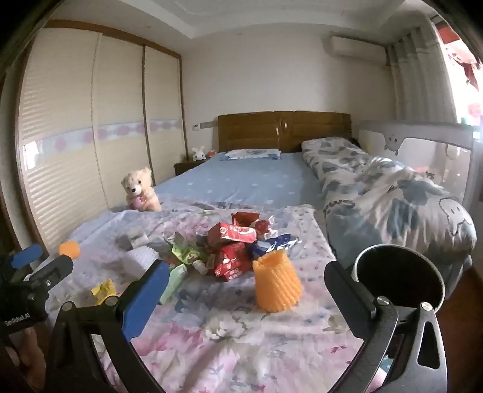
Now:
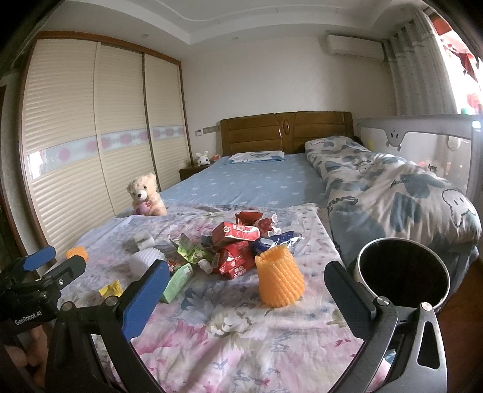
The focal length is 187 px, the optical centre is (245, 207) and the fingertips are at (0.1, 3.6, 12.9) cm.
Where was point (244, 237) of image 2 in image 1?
[240, 238]
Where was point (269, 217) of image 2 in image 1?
[266, 219]
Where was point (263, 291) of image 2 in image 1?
[259, 295]
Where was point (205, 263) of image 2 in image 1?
[199, 264]
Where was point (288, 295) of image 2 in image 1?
[284, 301]
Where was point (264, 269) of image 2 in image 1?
[262, 274]
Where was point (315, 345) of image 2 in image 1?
[312, 352]
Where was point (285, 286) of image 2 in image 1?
[282, 291]
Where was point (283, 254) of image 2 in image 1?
[281, 259]
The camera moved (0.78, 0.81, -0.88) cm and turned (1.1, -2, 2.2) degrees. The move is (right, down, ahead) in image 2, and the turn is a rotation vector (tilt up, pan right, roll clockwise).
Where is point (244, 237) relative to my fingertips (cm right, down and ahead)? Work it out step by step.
Same point in image 1: (240, 238)
Lens distortion: small
With the camera's turn undone = (240, 238) rotated by (-1.1, 2, -2.2) degrees = (248, 242)
Shift in y = 242 − 237 = 5 px, too small to triangulate
Estimated depth ≈ 34.6 cm
Right of the camera = (x − centre x) × depth ÷ focal length = (244 − 245) × 34.6 ÷ 187 = -0.2 cm
Down from the camera = (y − centre y) × depth ÷ focal length = (237 − 207) × 34.6 ÷ 187 = 5.6 cm
Offset = (right, down, depth) − fingertips = (-0.2, 5.6, 34.6) − (0.1, 3.6, 12.9) = (-0.3, 2.0, 21.7) cm
If I closed now, would that point be between the fingertips? no
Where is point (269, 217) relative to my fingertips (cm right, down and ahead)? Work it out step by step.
Same point in image 1: (266, 219)
Lens distortion: small
With the camera's turn undone = (266, 219) rotated by (-1.1, 2, -2.2) degrees = (273, 222)
Shift in y = 222 − 217 = 5 px, too small to triangulate
Estimated depth ≈ 37.4 cm
Right of the camera = (x − centre x) × depth ÷ focal length = (269 − 245) × 37.4 ÷ 187 = 4.8 cm
Down from the camera = (y − centre y) × depth ÷ focal length = (217 − 207) × 37.4 ÷ 187 = 2.0 cm
Offset = (right, down, depth) − fingertips = (4.8, 2.0, 37.4) − (0.1, 3.6, 12.9) = (4.7, -1.6, 24.5) cm
If I closed now, would that point be between the fingertips? no
